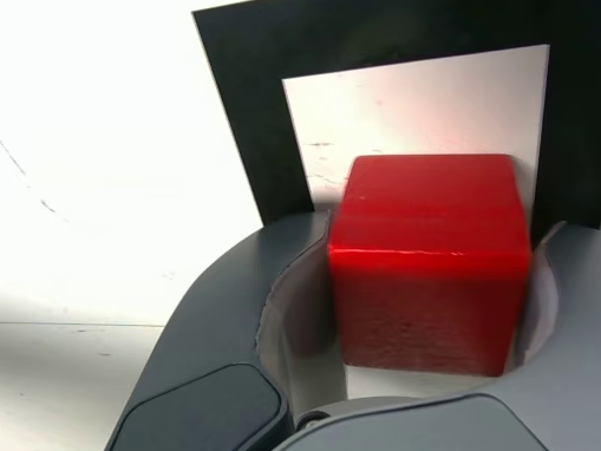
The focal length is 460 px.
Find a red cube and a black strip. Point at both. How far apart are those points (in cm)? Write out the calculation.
Red cube: pixel (430, 252), depth ≈ 9.4 cm
Black strip: pixel (396, 19), depth ≈ 10.1 cm
Gap in the image plane ≈ 5.2 cm
Depth gap = 10.1 - 9.4 = 0.7 cm
Straight-line distance = √(gap in the image plane² + depth gap²) = √(5.2² + 0.7²) = 5.2 cm
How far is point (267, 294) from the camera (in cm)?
8.9
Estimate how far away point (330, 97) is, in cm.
11.5
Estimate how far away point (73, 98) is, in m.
0.129
